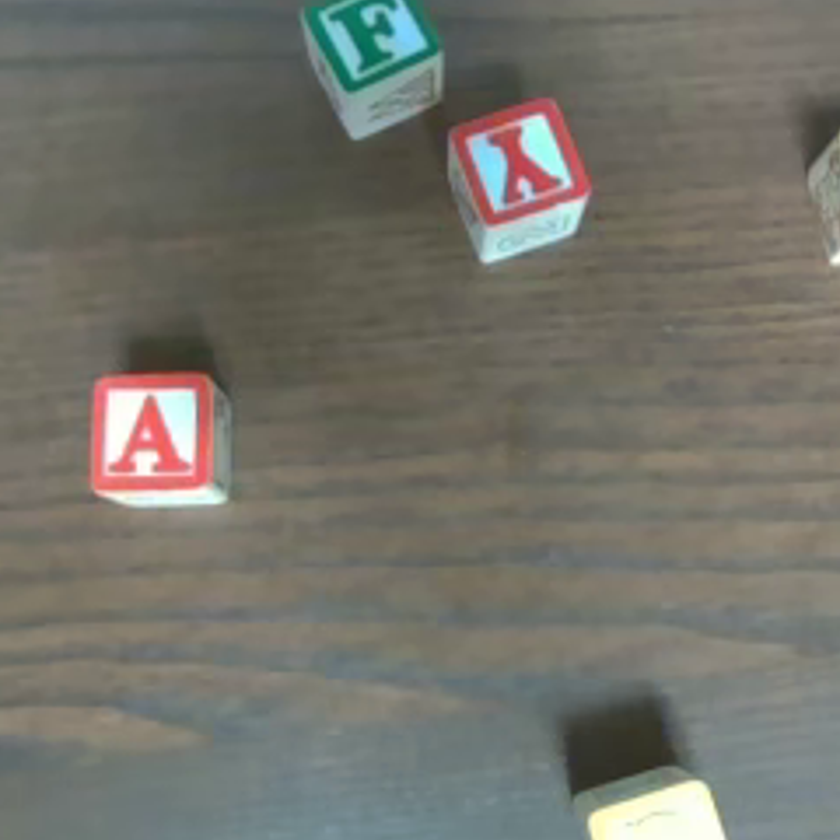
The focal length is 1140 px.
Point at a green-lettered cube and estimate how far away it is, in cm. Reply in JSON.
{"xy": [372, 33], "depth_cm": 31.0}
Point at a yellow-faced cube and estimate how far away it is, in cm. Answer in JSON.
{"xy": [652, 813], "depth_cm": 27.2}
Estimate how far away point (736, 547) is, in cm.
31.6
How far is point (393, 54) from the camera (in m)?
0.308
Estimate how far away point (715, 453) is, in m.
0.321
